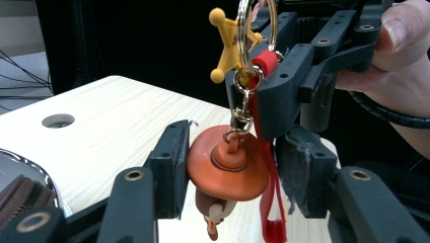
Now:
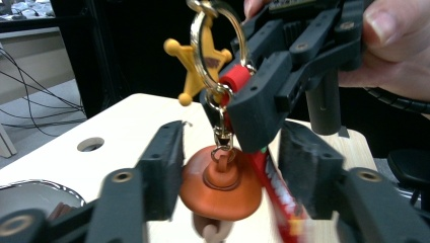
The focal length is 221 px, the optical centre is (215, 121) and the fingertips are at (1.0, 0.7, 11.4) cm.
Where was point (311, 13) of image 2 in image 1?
[325, 11]
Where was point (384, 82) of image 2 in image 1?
[369, 89]
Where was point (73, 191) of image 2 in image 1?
[36, 165]
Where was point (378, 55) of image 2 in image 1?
[374, 61]
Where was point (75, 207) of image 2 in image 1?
[38, 181]
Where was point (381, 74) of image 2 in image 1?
[371, 80]
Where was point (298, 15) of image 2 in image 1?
[311, 11]
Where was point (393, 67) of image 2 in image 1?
[383, 75]
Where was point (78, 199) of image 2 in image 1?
[42, 174]
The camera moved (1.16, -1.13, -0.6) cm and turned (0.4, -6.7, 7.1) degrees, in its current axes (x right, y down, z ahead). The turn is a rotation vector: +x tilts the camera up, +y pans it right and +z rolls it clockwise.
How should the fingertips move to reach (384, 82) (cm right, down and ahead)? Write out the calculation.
In image 1: (369, 89)
Lens distortion: small
With the camera's turn undone = (369, 89) rotated by (-0.4, 6.7, -7.1) degrees = (405, 65)
Disparity in x = 405 - 384 = 21 px
Pixels from centre = 405 - 215 = 190 px
Depth = (focal length * move right - pixels from centre * move ahead) / disparity = (221 * 1.16 - 190 * (-0.6)) / 21 = (256.36 - (-114)) / 21 = 370.36 / 21 = 17.6 cm
Right of the camera: about 13.7 cm
Down from the camera: about -3.2 cm
Offset = (right, down, depth) - fingertips = (13.7, -3.2, 17.6) - (1.0, 0.7, 11.4) = (12.7, -3.9, 6.2) cm
Between the fingers? no
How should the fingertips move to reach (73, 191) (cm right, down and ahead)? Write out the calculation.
In image 1: (36, 165)
Lens distortion: small
With the camera's turn undone = (36, 165) rotated by (-0.4, 6.7, -7.1) degrees = (81, 182)
Disparity in y = 182 - 191 = -9 px, too small to triangulate
Depth: about 21.4 cm
Right of the camera: about -13.9 cm
Down from the camera: about 6.9 cm
Offset = (right, down, depth) - fingertips = (-13.9, 6.9, 21.4) - (1.0, 0.7, 11.4) = (-14.9, 6.2, 10.0) cm
Between the fingers? no
